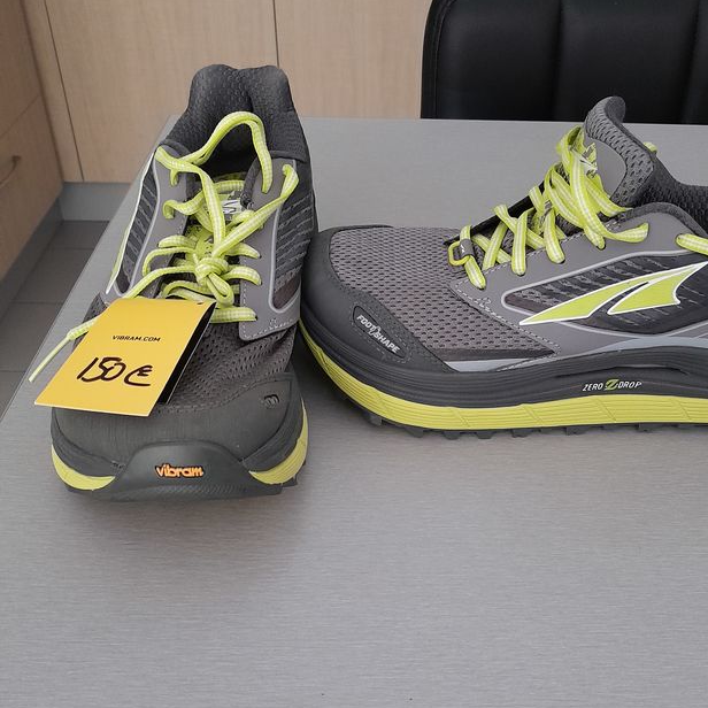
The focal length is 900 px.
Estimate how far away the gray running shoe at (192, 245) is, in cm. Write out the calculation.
Edge pixels: (200, 69), (179, 497)
True span across the line of sight ~ 22.6 cm
Apparent span = sqrt((200 - 179)**2 + (497 - 69)**2) = 429 px
Distance = focal length * true span / apparent span = 900 * 22.6 / 429 = 47.4 cm
